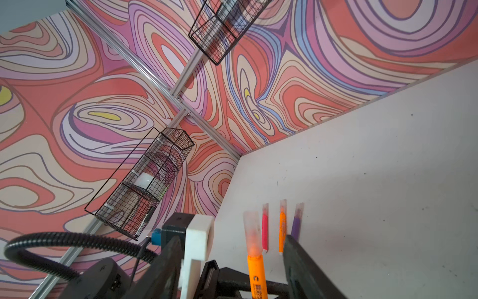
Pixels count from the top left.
Q: Lateral avoidance of the capped pink pen at pixel 265,227: which direction should the gripper move?
(a) right
(b) left
A: (b)
Q: Lateral avoidance of the capped purple pen at pixel 297,222: which direction should the gripper move?
(a) right
(b) left
A: (b)
Q: Left or right: which lateral move takes the gripper away from the capped orange pen at pixel 282,227?
(a) left
(b) right
A: (a)
